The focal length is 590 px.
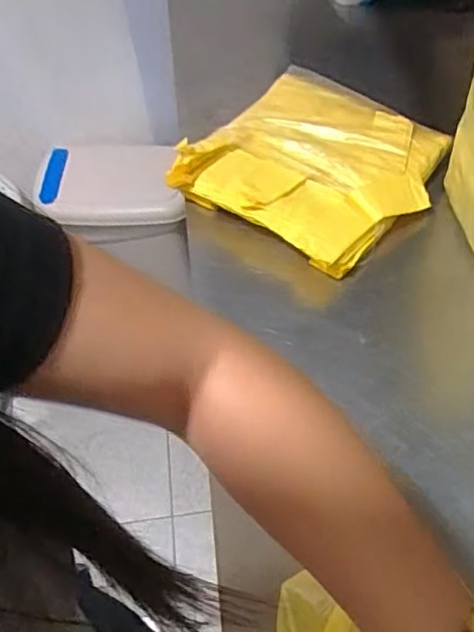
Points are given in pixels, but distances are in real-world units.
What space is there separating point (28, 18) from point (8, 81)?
0.593 feet

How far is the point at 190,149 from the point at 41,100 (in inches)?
44.17

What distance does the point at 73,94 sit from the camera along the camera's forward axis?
165.3 cm

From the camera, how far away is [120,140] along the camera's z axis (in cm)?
160.2

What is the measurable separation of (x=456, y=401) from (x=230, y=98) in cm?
97.1

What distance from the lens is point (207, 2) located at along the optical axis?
1.197m

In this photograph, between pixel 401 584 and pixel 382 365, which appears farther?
pixel 382 365

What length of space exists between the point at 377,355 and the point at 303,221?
0.564ft

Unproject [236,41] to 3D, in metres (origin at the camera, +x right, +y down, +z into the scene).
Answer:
(0.011, -0.497, 1.232)

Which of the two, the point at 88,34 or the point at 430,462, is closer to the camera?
the point at 430,462

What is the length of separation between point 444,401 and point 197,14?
0.961 m

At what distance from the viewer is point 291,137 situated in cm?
76.2

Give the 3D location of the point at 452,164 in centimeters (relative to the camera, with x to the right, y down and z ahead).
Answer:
(24.7, -16.5, 68.2)

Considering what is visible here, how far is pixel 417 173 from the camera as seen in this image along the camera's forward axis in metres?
0.724

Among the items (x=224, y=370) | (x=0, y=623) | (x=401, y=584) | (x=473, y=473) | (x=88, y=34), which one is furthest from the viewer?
(x=88, y=34)

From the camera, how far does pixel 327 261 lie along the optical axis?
0.638 meters

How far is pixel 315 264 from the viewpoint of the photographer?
0.671 metres

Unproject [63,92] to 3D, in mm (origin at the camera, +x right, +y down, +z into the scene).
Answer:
(-418, -535, 1681)

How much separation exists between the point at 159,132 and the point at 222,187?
85.3 centimetres

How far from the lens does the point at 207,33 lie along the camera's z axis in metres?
1.257

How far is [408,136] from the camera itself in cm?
73.8

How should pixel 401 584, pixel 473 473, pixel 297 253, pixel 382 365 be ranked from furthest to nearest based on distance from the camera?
pixel 297 253 > pixel 382 365 > pixel 473 473 > pixel 401 584

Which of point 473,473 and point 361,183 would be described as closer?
point 473,473
